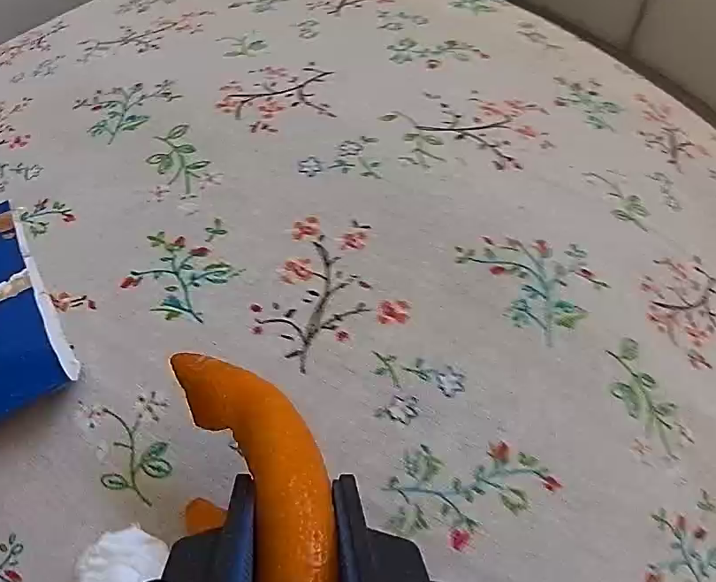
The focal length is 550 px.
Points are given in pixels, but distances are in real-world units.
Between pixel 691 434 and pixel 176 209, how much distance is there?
8.22 inches

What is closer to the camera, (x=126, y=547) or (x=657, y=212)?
(x=126, y=547)

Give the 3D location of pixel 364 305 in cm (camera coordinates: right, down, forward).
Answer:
(0.2, 0.5, 18.1)

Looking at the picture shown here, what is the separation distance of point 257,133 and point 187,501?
6.02 inches

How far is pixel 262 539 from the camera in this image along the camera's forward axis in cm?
9.3

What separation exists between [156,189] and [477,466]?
158 mm

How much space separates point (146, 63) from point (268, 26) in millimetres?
71

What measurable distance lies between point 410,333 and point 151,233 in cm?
10.2

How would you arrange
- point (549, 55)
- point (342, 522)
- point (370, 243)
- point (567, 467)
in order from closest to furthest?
1. point (342, 522)
2. point (567, 467)
3. point (370, 243)
4. point (549, 55)

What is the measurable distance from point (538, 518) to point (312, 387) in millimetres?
79

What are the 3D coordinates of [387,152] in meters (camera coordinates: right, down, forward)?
(0.013, -0.057, 0.221)

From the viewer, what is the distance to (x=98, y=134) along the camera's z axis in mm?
228

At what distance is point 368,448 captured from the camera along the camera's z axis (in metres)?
0.153

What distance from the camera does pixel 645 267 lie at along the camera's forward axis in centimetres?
20.3

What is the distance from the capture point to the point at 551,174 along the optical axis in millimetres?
224

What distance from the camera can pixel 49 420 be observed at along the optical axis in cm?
14.8

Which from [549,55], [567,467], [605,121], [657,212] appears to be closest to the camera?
[567,467]

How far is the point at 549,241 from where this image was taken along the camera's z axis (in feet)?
0.665

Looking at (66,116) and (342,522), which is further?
(66,116)

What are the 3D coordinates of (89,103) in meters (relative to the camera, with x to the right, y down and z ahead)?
(-0.132, -0.099, 0.241)

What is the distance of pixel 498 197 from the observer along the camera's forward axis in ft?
0.697

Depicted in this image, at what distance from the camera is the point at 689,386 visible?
6.88 inches

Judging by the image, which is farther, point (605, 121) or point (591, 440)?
point (605, 121)
